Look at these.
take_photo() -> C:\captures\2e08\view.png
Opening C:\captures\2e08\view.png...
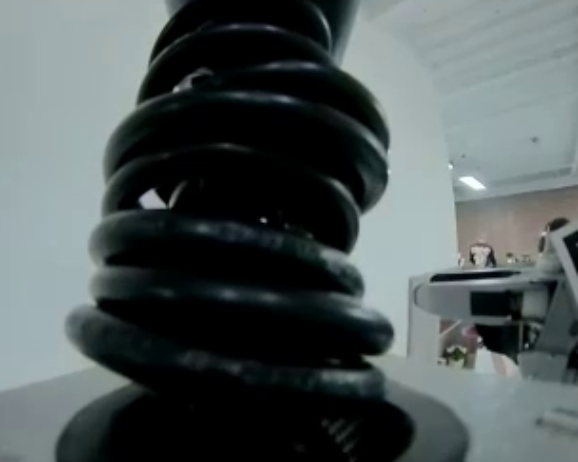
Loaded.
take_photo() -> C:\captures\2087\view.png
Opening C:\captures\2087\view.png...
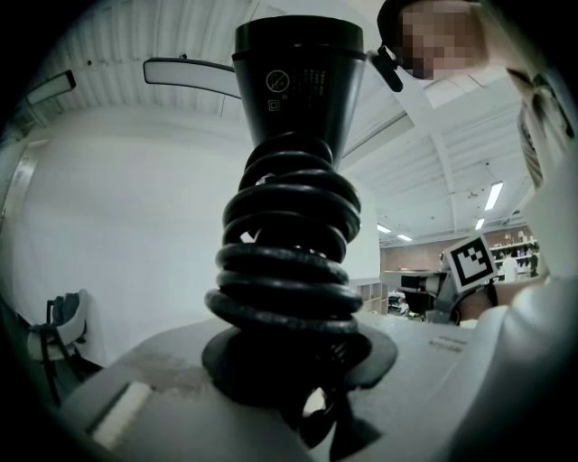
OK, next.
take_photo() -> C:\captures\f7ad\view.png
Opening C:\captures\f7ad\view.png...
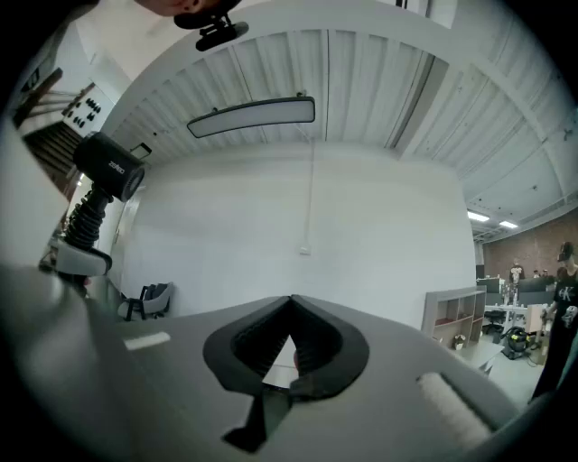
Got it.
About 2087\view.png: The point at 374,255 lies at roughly 1.86 meters from the camera.
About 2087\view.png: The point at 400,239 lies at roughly 3.91 meters from the camera.
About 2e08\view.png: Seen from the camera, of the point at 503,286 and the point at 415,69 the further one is the point at 415,69.
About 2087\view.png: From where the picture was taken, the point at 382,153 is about 1.38 meters away.
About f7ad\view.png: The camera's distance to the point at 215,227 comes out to 1.25 meters.
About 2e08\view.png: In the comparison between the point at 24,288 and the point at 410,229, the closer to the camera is the point at 24,288.
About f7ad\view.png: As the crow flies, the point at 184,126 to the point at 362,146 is 2.17 meters.
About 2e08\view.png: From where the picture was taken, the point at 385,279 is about 1.22 meters away.
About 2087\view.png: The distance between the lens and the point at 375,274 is 1.80 meters.
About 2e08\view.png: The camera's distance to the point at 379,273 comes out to 1.19 meters.
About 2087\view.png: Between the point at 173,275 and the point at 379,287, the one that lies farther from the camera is the point at 379,287.
